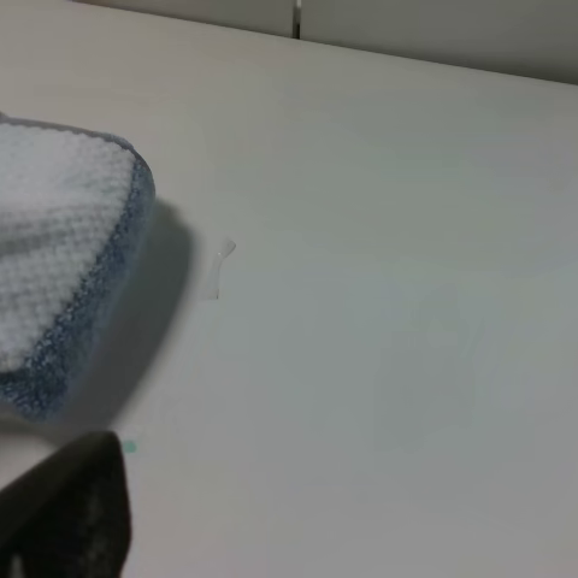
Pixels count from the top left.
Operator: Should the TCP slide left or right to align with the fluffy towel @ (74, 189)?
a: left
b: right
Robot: a: left
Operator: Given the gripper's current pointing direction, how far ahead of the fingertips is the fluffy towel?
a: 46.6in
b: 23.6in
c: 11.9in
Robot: c: 11.9in
